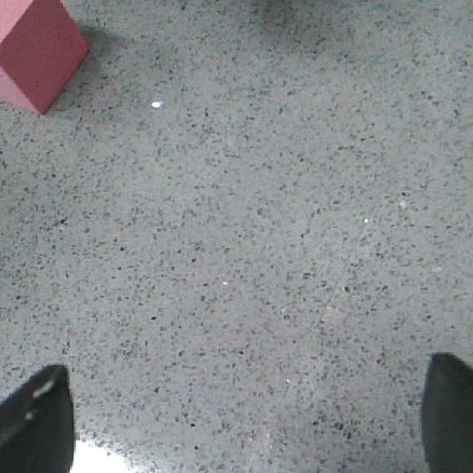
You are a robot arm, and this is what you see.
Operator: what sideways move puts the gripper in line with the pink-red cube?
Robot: Left by 146 mm
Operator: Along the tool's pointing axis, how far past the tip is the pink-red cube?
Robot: About 282 mm
